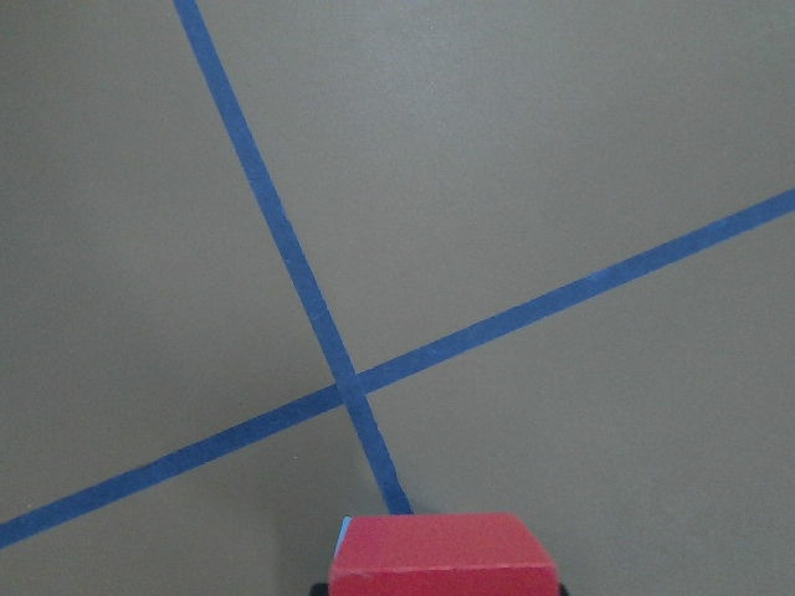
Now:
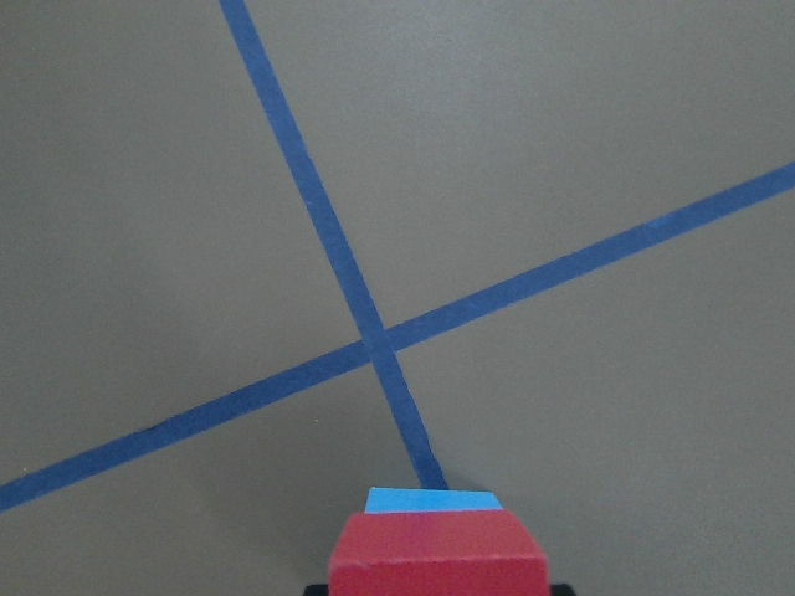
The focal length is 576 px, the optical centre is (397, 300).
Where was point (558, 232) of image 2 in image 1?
[509, 286]
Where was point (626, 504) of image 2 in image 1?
[572, 528]
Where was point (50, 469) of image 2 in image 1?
[51, 506]
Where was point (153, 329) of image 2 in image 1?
[146, 376]
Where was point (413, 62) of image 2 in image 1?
[380, 135]
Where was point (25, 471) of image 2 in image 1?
[28, 508]
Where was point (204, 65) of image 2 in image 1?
[192, 136]
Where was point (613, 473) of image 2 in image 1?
[559, 500]
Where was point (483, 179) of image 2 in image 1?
[443, 239]
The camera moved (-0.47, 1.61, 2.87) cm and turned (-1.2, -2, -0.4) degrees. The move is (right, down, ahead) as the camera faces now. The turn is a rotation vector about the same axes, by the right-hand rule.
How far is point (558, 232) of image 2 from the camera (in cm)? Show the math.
Same point in image 1: (509, 286)
Lens distortion: small
Without the rotation = (509, 286) rotated by (1.2, 2, 0.4) degrees = (530, 275)
Shift in y = 275 − 232 = 43 px
Pixels from centre = 275 − 300 = -25 px
Depth = (focal length × move down − pixels from centre × move ahead) / shift = (576 × 1.61 − (-25) × 2.87) / 43 = (927.36 − (-71.75)) / 43 = 999.11 / 43 = 23.2 cm
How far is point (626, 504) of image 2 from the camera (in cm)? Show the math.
Same point in image 1: (572, 528)
Lens distortion: small
Without the rotation = (572, 528) rotated by (1.2, 2, 0.4) degrees = (591, 518)
Shift in x = 591 − 626 = -35 px
Pixels from centre = 591 − 397 = 194 px
Depth = (focal length × move right − pixels from centre × move ahead) / shift = (576 × (-0.47) − 194 × 2.87) / (-35) = (-270.72 − 556.78) / (-35) = -827.5 / (-35) = 23.6 cm
